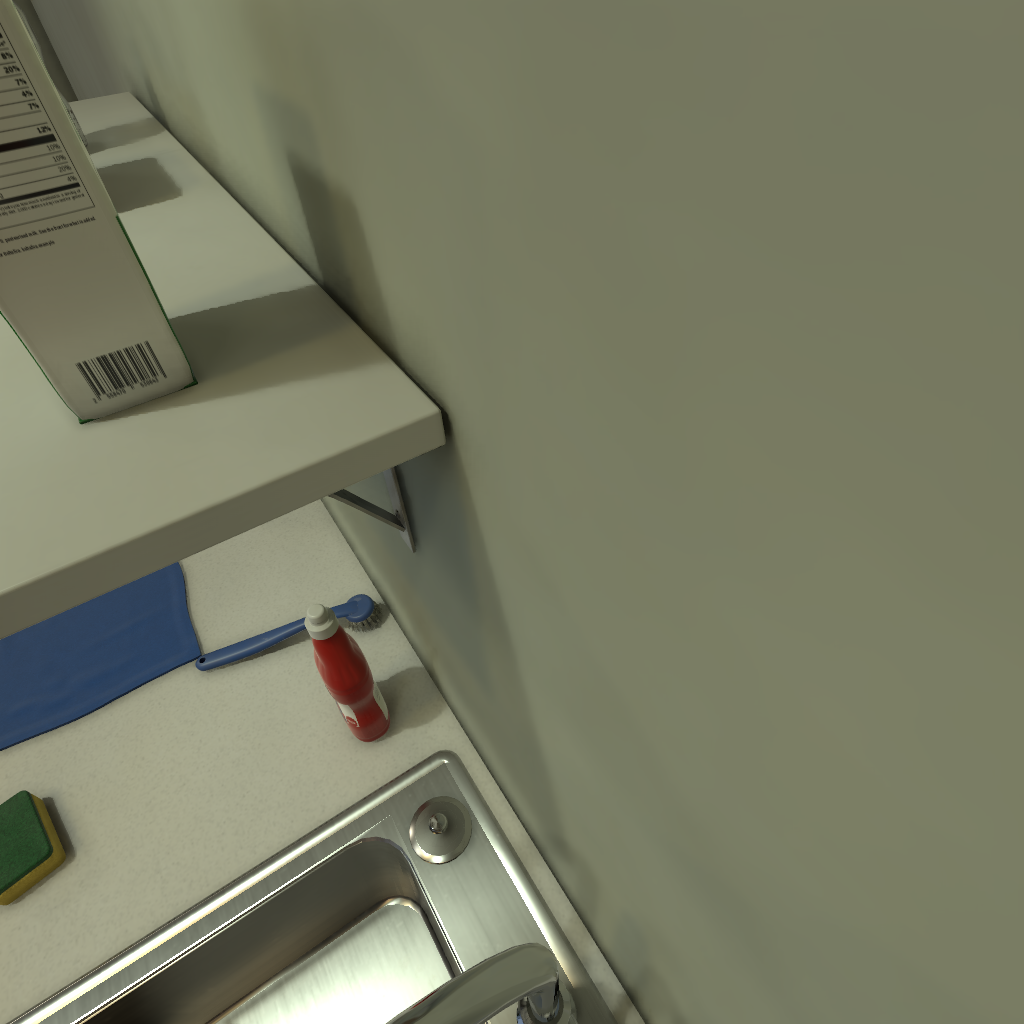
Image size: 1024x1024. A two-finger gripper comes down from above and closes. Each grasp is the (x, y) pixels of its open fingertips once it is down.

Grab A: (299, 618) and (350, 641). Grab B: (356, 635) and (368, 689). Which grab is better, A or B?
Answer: A

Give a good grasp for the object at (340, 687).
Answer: [[299, 656], [341, 599]]

